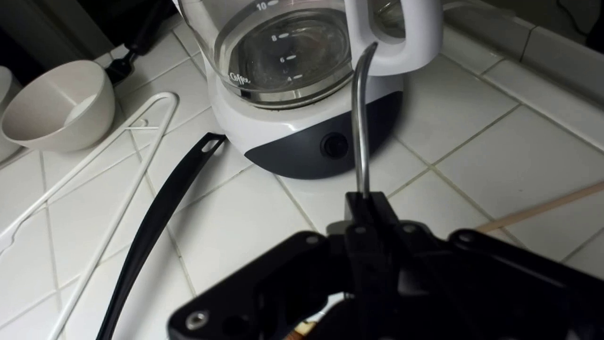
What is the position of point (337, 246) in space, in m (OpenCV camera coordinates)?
(0.012, 0.027, 0.126)

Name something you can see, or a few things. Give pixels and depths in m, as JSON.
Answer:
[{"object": "black spoon", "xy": [160, 212], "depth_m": 0.297}, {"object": "fork", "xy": [361, 118], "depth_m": 0.180}, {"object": "coffee maker", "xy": [311, 118], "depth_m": 0.290}]

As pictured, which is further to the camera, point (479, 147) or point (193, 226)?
point (193, 226)

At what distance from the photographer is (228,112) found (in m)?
0.322

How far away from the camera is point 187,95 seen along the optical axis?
16.90 inches

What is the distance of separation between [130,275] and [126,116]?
0.785 feet

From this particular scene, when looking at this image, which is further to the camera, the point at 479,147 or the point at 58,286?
the point at 58,286

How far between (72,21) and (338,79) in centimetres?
185.6

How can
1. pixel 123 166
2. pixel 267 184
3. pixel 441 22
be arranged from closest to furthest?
pixel 441 22, pixel 267 184, pixel 123 166

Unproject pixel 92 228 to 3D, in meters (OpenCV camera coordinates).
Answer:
(-0.213, 0.057, 0.348)

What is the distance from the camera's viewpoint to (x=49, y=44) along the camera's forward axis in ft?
4.736

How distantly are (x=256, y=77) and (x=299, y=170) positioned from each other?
0.283ft

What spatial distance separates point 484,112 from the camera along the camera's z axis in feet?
1.021

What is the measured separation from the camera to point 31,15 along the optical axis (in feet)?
4.479

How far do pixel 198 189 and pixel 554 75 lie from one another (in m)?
0.447

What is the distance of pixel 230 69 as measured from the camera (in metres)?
0.276

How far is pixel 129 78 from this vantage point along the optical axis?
1.576 ft

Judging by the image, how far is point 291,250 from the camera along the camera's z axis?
0.372 ft
